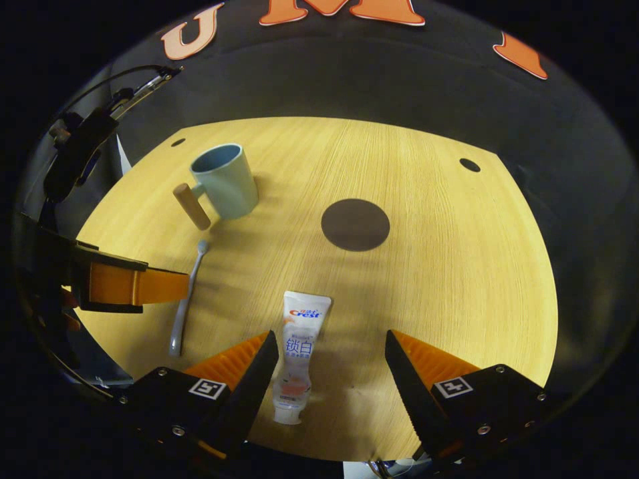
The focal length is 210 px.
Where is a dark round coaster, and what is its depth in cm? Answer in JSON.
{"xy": [354, 221], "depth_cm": 28.2}
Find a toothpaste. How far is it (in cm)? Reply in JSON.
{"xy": [307, 306], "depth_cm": 21.0}
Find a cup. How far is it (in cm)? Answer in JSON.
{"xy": [220, 171], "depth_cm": 21.1}
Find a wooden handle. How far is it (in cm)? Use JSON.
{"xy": [182, 191], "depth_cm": 18.7}
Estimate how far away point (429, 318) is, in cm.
20.7
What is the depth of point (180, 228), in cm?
28.6
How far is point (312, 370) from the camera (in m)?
0.18
